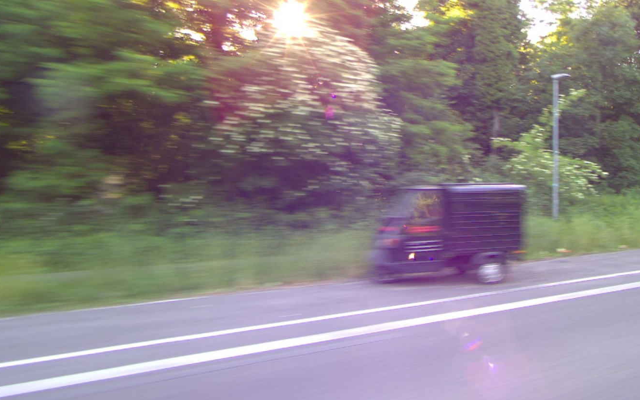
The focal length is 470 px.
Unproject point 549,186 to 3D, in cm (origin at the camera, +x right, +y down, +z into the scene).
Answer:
(882, -47, 1736)

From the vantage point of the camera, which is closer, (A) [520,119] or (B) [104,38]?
(B) [104,38]

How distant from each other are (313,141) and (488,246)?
5.03 meters

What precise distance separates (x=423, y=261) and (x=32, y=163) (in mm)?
9575

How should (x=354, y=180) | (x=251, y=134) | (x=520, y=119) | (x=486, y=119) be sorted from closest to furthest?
(x=251, y=134)
(x=354, y=180)
(x=520, y=119)
(x=486, y=119)

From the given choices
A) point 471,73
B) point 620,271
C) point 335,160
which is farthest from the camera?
point 471,73

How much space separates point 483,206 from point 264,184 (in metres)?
7.38

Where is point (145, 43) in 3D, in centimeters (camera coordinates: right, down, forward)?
(-356, -312, 1014)

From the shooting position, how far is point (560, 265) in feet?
28.4

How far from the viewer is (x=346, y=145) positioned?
12.9 metres

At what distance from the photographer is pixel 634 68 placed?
22.5 meters

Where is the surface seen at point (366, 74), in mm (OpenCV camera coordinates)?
(1071, -2789, 10777)

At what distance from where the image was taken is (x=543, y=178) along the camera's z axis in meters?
17.5

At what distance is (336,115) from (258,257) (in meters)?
5.22

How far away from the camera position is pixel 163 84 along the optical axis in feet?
33.1

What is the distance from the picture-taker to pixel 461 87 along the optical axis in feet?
85.9

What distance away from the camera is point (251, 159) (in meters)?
13.4

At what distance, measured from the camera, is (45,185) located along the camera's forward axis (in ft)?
36.2

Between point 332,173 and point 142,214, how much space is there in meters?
4.62

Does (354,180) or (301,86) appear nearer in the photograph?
(301,86)

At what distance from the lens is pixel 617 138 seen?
2357cm

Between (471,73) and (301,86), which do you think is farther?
(471,73)

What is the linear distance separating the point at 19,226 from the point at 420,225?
8461mm
